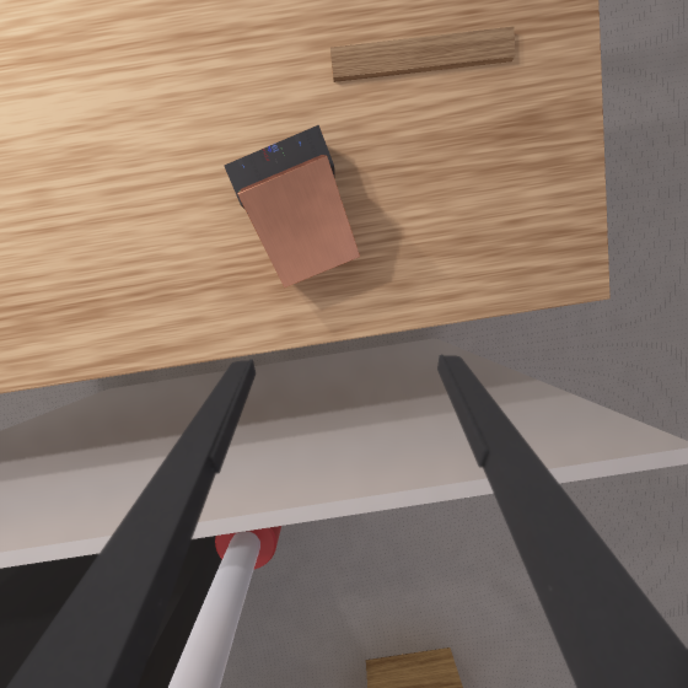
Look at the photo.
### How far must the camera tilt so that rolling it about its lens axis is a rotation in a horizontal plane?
around 8 deg

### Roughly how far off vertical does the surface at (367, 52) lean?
around 90 deg

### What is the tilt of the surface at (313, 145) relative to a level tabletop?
around 0 deg

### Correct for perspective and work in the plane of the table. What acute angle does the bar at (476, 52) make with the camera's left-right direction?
around 6 deg

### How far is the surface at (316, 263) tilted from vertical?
around 65 deg

